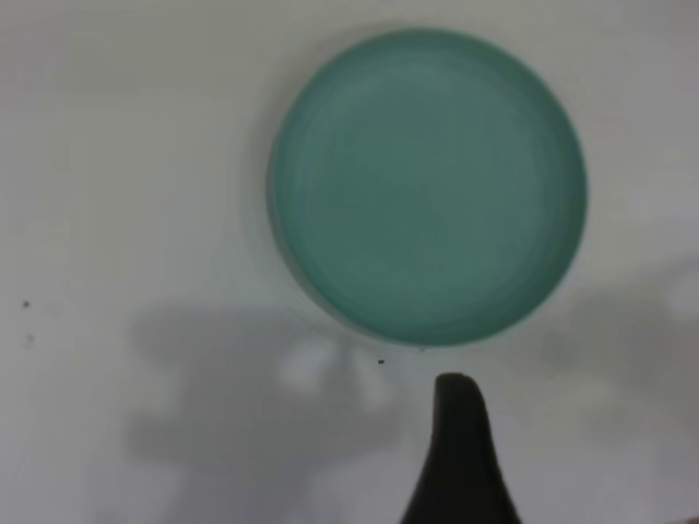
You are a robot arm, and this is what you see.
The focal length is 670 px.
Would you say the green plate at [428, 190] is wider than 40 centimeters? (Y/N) N
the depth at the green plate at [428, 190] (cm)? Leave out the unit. 43
